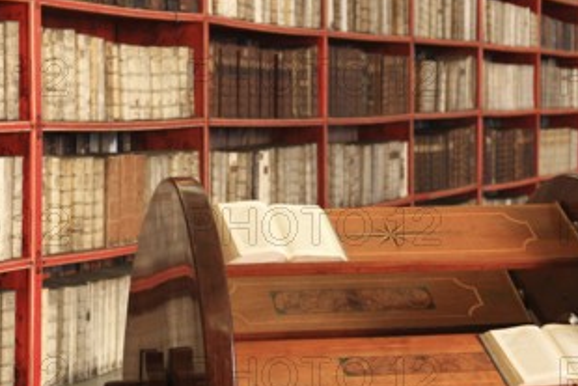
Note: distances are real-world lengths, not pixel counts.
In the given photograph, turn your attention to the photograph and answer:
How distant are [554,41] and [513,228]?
5.90 metres

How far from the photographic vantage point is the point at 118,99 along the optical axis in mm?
4317

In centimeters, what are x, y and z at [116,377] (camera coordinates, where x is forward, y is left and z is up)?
(415, 53, -57)

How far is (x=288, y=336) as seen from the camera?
2.66 metres

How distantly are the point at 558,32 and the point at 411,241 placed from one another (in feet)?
20.0

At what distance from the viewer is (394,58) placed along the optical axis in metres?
6.11

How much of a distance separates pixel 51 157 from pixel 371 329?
159 centimetres

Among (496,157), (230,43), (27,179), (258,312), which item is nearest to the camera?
(258,312)

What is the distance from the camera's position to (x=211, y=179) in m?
4.76

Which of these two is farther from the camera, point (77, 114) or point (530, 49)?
point (530, 49)

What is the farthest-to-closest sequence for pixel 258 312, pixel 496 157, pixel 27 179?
pixel 496 157, pixel 27 179, pixel 258 312

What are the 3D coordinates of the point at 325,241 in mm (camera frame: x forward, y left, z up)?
(2639, -73, -96)

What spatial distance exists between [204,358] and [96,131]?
7.96 feet

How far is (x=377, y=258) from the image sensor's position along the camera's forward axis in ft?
8.64

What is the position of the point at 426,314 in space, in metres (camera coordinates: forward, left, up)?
(2.85, -0.30, -0.26)

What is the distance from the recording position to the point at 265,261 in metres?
2.54

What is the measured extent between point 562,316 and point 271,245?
668 millimetres

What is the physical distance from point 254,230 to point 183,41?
2252 mm

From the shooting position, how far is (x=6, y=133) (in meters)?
3.93

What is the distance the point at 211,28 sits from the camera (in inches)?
206

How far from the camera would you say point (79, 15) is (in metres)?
4.62

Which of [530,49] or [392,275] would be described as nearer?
[392,275]

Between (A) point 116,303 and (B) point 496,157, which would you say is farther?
(B) point 496,157
